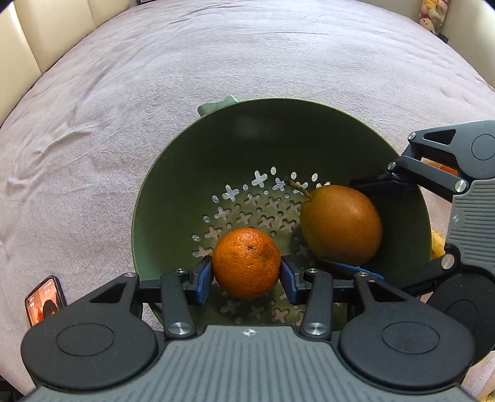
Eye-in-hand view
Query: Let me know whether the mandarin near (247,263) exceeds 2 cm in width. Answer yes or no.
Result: yes
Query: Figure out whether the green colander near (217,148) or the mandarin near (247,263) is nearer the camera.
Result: the mandarin
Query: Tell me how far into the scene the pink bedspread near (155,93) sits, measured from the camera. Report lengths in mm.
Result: approximately 325 mm
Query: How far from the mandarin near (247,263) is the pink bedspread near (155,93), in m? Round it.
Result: approximately 0.33 m
